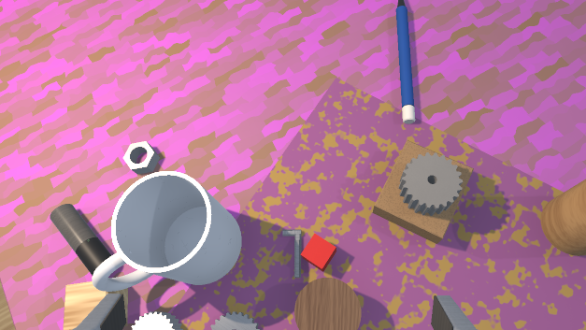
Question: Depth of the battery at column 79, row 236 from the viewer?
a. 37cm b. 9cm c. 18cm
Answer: a

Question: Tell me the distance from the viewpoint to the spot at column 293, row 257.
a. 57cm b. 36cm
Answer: b

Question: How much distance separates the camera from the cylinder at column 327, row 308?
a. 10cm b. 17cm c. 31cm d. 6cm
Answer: c

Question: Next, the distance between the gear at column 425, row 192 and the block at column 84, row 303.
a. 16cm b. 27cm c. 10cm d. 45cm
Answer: b

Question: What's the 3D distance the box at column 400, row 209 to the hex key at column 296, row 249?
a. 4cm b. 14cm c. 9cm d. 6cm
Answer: c

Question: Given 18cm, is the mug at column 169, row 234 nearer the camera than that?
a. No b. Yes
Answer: a

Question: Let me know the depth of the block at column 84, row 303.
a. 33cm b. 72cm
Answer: a

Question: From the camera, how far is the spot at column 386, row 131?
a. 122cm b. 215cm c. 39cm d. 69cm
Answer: c

